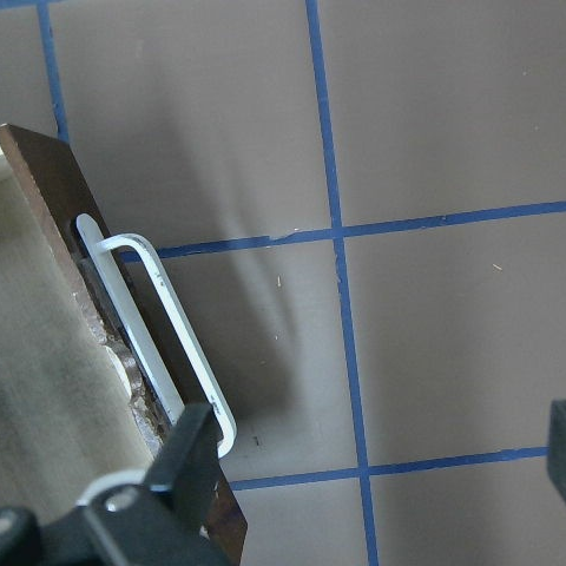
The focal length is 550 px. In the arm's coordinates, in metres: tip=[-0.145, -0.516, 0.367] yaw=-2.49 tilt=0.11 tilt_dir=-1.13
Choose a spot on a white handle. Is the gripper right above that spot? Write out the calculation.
White handle: at (98, 247)
Where the gripper would land: (355, 284)
Gap right in the image ≈ -0.167 m
Gap up in the image ≈ 0.045 m
Image right, in the arm's axes = (cos(yaw), sin(yaw)) = (cos(-2.49), sin(-2.49)) = (-0.795, -0.606)
Image up, in the arm's axes = (-sin(yaw), cos(yaw)) = (0.606, -0.795)
Move = gap right · image right + gap up · image up = -0.167 · (-0.795, -0.606) + 0.045 · (0.606, -0.795) = (0.160, 0.065) m
Goal = tip + move = (-0.145, -0.516) + (0.160, 0.065) = (0.015, -0.451) m
Distance to move = √(0.160² + 0.065²) = 0.173 m
Lined up (within 0.02 m)? 0.173 ≥ 0.02, so no
